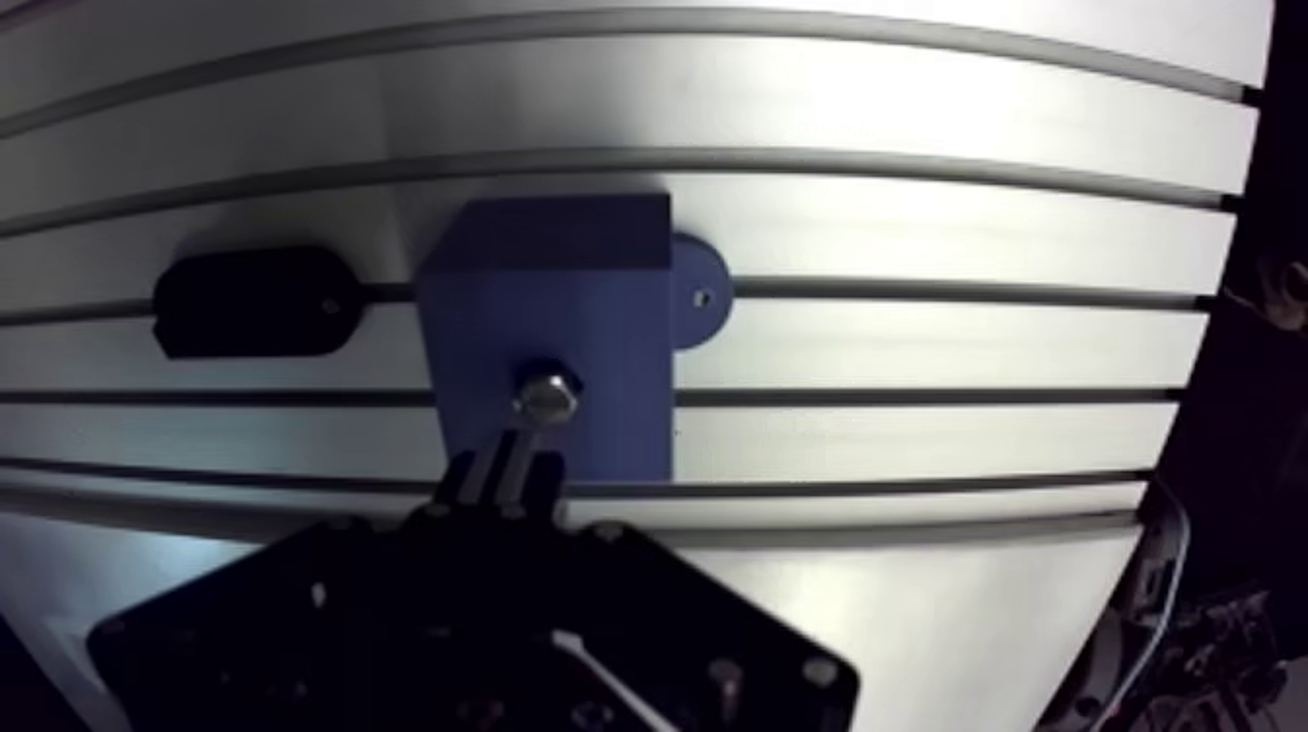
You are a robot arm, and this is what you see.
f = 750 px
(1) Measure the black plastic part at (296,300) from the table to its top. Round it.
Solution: roughly 2 centimeters
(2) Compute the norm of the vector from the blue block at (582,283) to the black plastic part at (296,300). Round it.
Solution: roughly 14 centimeters
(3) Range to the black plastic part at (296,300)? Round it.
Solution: roughly 27 centimeters
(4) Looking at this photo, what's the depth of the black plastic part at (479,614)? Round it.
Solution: roughly 11 centimeters
